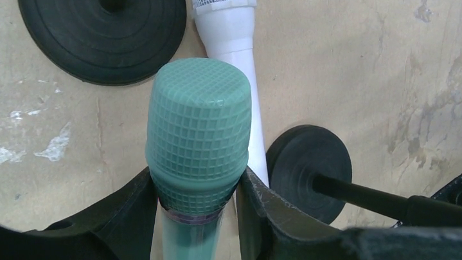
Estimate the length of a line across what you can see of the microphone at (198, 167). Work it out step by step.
True span ≈ 4.0 cm
Opposite edges: (148, 163), (243, 171)
Apparent span = √((243 − 148)² + (171 − 163)²) = 95 px
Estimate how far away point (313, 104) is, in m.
0.282
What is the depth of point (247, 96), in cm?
10.3
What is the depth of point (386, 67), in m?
0.320
